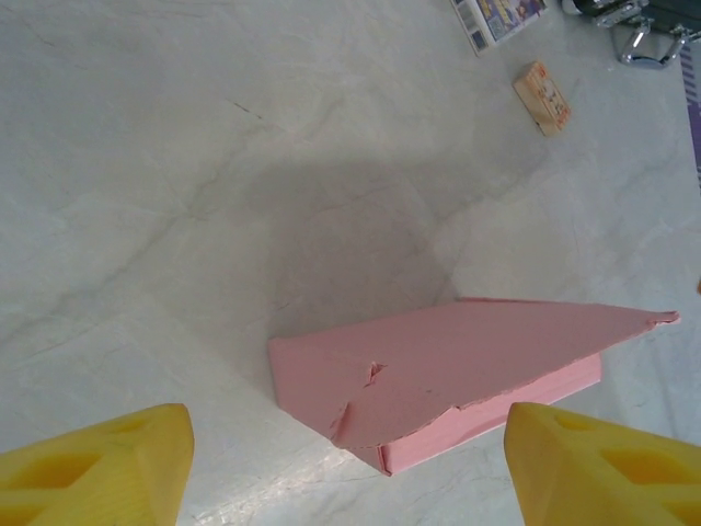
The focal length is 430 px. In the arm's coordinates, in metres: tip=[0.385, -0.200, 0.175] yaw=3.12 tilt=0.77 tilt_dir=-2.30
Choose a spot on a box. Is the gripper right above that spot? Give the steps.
Box: at (460, 367)
Spot straight below the gripper: (190, 359)
Gap right in the picture ≈ 0.068 m
Gap up in the picture ≈ 0.004 m
Picture right, in the arm's axes = (cos(yaw), sin(yaw)) = (cos(3.12), sin(3.12)) = (-1.000, 0.022)
Picture up, in the arm's axes = (-sin(yaw), cos(yaw)) = (-0.022, -1.000)
Move = gap right * picture right + gap up * picture up = 0.068 * (-1.000, 0.022) + 0.004 * (-0.022, -1.000) = (-0.068, -0.003) m
Goal = tip + move = (0.385, -0.200) + (-0.068, -0.003) = (0.317, -0.203) m
Distance to move = sqrt((-0.068)^2 + (-0.003)^2) = 0.068 m
Lined up (within 0.02 m)? 0.068 >= 0.02, so no
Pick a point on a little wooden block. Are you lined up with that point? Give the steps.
Little wooden block: at (542, 96)
Spot straight below the gripper: (190, 359)
Gap right in the picture ≈ 0.278 m
Gap up in the picture ≈ 0.202 m
Picture right, in the arm's axes = (cos(yaw), sin(yaw)) = (cos(3.12), sin(3.12)) = (-1.000, 0.022)
Picture up, in the arm's axes = (-sin(yaw), cos(yaw)) = (-0.022, -1.000)
Move = gap right * picture right + gap up * picture up = 0.278 * (-1.000, 0.022) + 0.202 * (-0.022, -1.000) = (-0.282, -0.196) m
Goal = tip + move = (0.385, -0.200) + (-0.282, -0.196) = (0.103, -0.396) m
Distance to move = sqrt((-0.282)^2 + (-0.196)^2) = 0.343 m
Lined up (within 0.02 m)? 0.343 >= 0.02, so no
